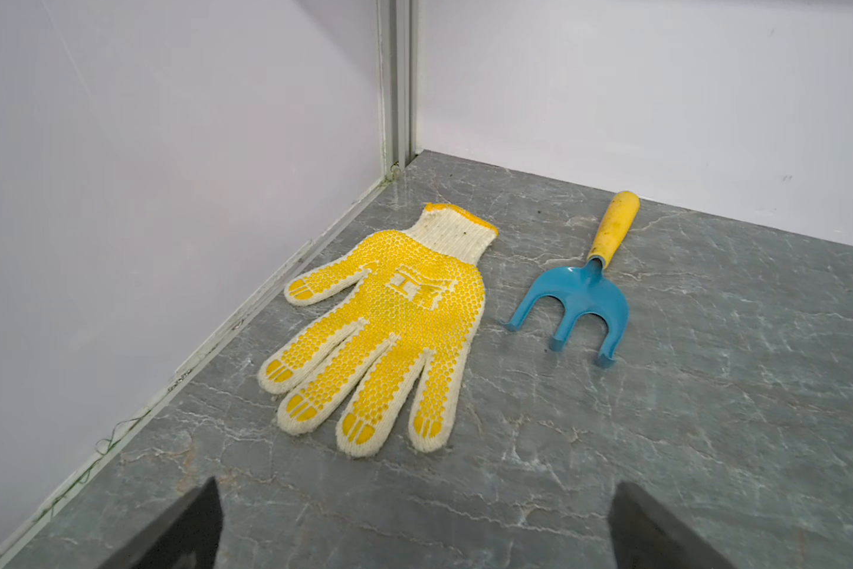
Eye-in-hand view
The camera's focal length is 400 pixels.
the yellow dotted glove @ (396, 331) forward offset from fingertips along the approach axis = 0.18 meters.
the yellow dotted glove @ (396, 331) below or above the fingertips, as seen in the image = Above.
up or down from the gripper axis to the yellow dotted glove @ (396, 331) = Down.
